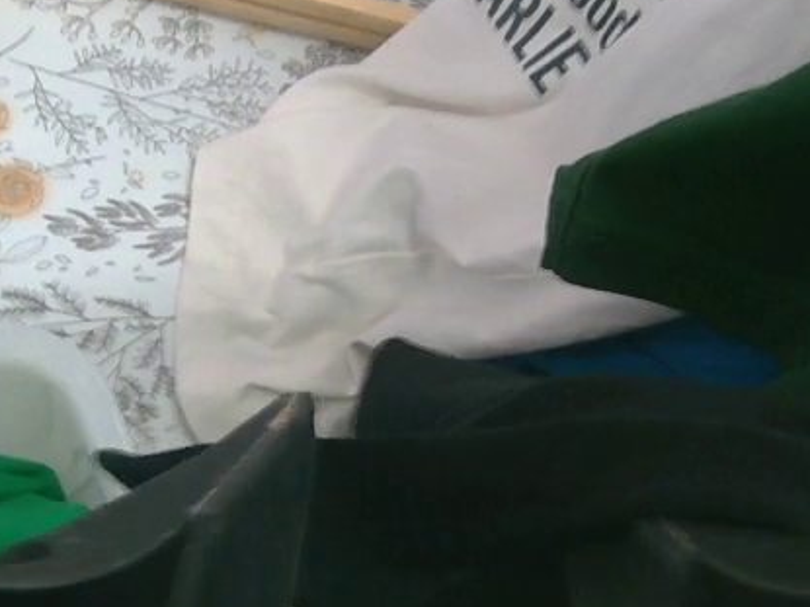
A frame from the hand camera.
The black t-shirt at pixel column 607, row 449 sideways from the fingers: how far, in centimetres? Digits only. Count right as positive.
+2.7
